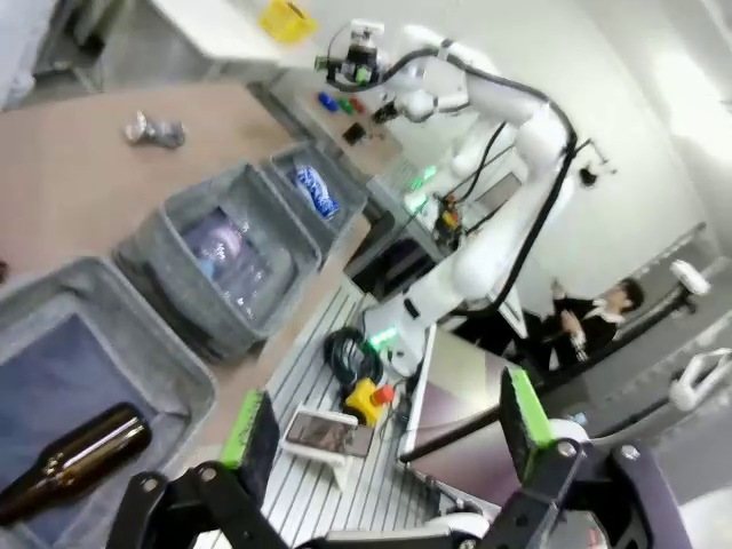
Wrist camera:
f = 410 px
Prompt: Estimate the camera's range to the crushed can located at (x=156, y=129). Give it in inches.
Response: about 25.0 inches

Prompt: Tell me the distance from the viewpoint to pixel (x=259, y=386). Give it in inches.
Response: about 21.9 inches

Prompt: Which one's further back, pixel (x=464, y=169) or pixel (x=42, y=151)?
Response: pixel (x=464, y=169)

Prompt: In this picture, how far from the camera is pixel (x=236, y=200) in inches?
Response: about 27.7 inches

Prompt: What distance is pixel (x=682, y=178) from the camera at in inches?
Response: about 110.8 inches

Prompt: Compared with pixel (x=634, y=166), is pixel (x=399, y=404) closer to the camera?
Response: yes

